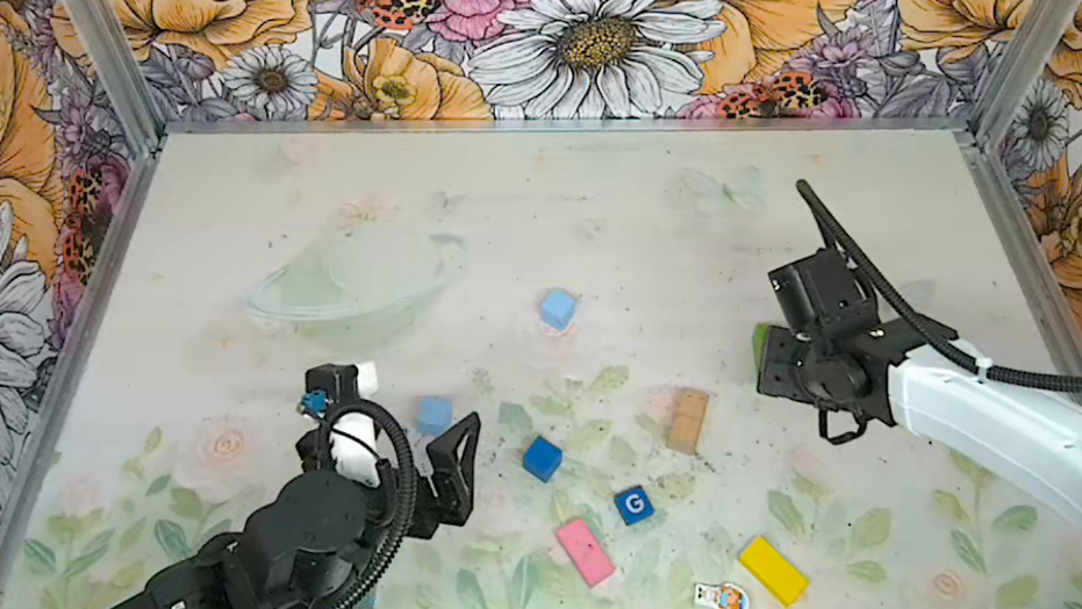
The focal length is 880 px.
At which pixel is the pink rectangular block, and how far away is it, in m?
(580, 539), 0.864 m
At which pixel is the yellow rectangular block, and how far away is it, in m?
(760, 550), 0.858 m
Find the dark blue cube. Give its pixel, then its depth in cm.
(541, 458), 91.3 cm
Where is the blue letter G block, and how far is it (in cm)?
(632, 503), 88.3 cm
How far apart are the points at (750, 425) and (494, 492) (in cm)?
28.4
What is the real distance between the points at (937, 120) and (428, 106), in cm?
74.0
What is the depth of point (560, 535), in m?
0.87
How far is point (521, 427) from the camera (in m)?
0.95
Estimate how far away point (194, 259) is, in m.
1.09
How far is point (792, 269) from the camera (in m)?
0.74
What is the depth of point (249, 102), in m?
1.25
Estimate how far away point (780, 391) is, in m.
0.83
